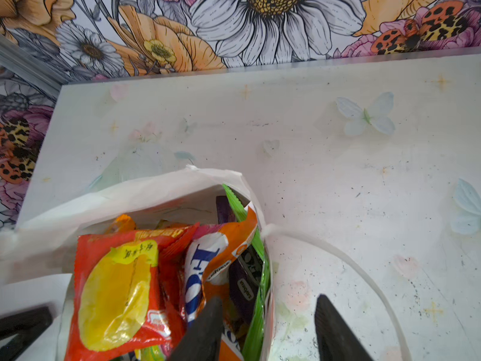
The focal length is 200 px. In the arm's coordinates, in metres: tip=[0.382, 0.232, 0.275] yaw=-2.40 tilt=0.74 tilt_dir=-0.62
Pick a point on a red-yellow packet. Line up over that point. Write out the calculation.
Red-yellow packet: pixel (120, 319)
Where the gripper would land: (294, 263)
Offset right in the picture ≈ -0.087 m
Offset up in the picture ≈ -0.012 m
Picture right, in the arm's axes = (cos(yaw), sin(yaw)) = (cos(-2.40), sin(-2.40)) = (-0.737, -0.675)
Picture up, in the arm's axes = (-sin(yaw), cos(yaw)) = (0.675, -0.737)
Move = offset right × picture right + offset up × picture up = -0.087 × (-0.737, -0.675) + (-0.012) × (0.675, -0.737) = (0.056, 0.068) m
New position = tip + move = (0.382, 0.232) + (0.056, 0.068) = (0.438, 0.300) m
Length of the move = √(0.056² + 0.068²) = 0.088 m
Lined up before moving (within 0.02 m)? 0.088 ≥ 0.02, so no
